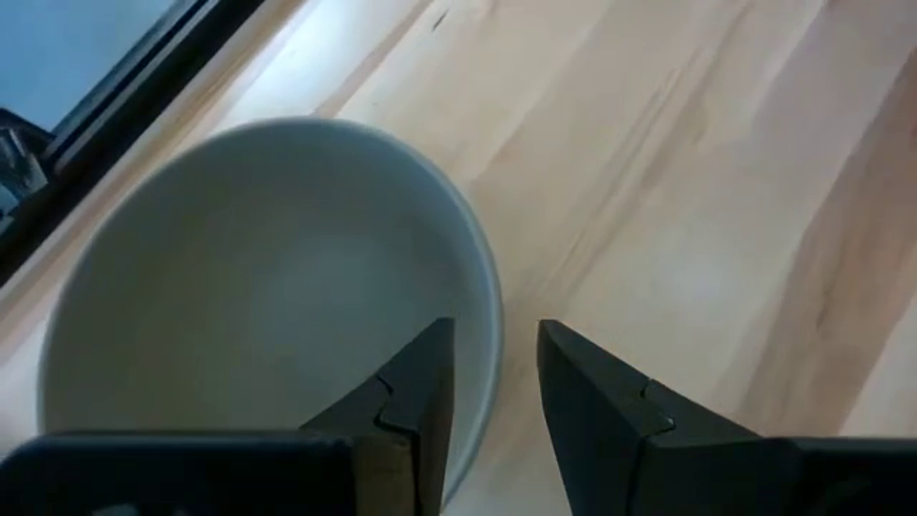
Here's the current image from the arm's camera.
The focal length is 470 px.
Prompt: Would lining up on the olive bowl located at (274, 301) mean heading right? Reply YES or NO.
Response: NO

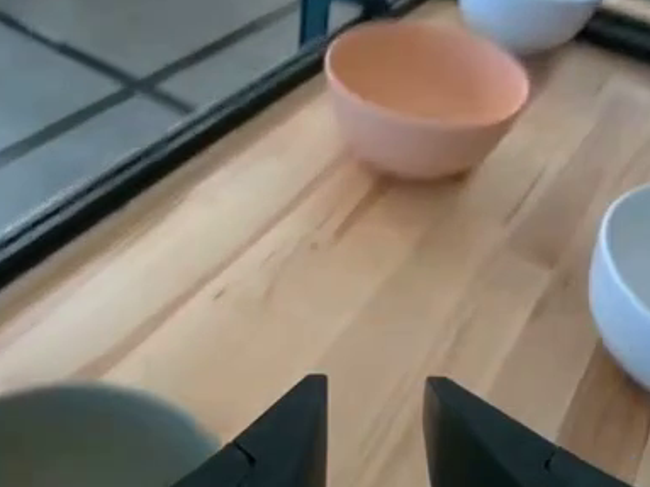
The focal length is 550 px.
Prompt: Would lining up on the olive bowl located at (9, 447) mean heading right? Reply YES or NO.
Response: NO

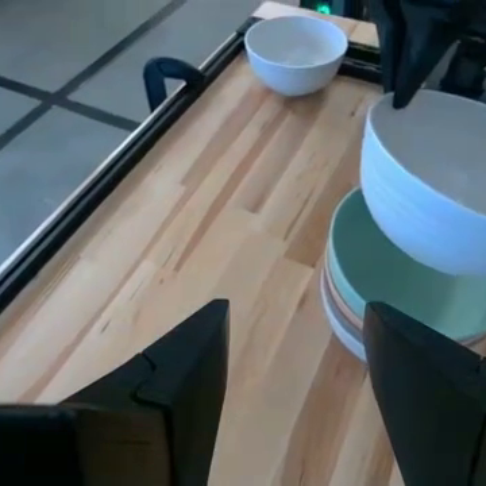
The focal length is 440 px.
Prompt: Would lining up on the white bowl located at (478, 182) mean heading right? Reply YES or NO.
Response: YES

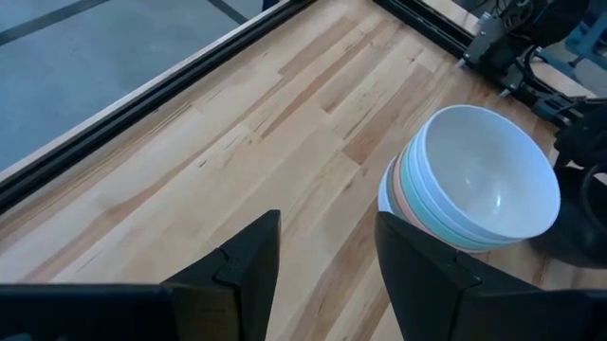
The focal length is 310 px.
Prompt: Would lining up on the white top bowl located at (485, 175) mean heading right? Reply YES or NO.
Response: YES

